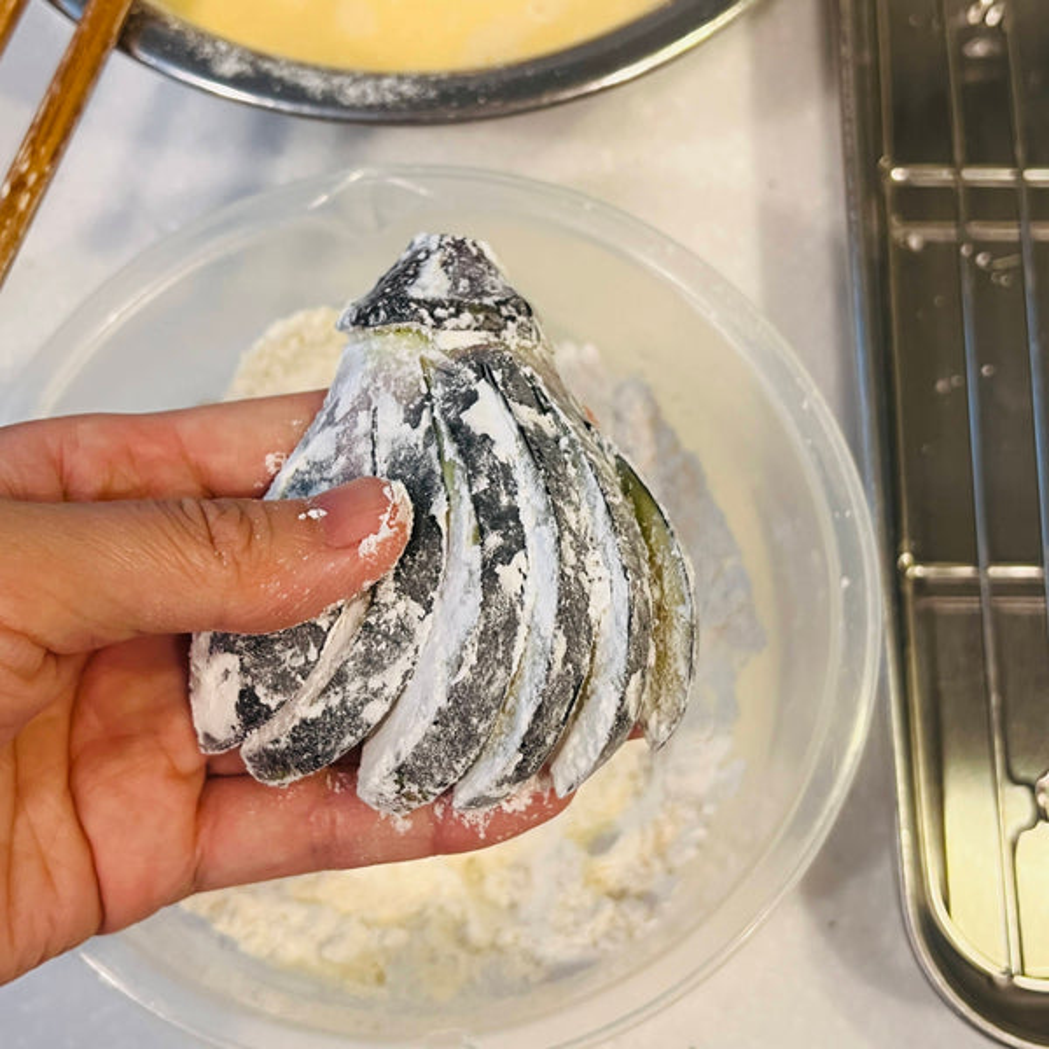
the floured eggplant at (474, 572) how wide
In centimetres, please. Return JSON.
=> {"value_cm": 8.3}
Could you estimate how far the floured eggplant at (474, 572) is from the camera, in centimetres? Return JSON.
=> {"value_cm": 26.9}
